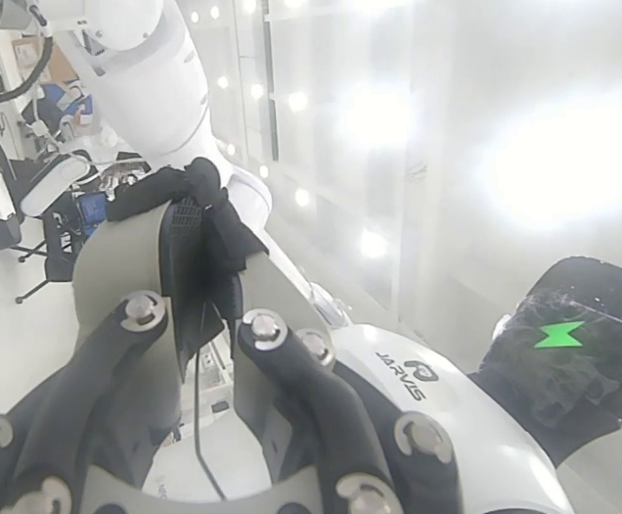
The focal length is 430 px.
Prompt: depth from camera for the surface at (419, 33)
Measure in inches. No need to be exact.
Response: 185 inches

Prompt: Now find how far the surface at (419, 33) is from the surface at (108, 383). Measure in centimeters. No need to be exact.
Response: 532 centimeters

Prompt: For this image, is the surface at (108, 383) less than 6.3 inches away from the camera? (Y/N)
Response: Y

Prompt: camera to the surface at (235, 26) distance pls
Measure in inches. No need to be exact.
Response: 266 inches

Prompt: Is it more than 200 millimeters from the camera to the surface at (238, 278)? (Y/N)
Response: N

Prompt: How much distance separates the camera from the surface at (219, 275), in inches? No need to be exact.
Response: 5 inches

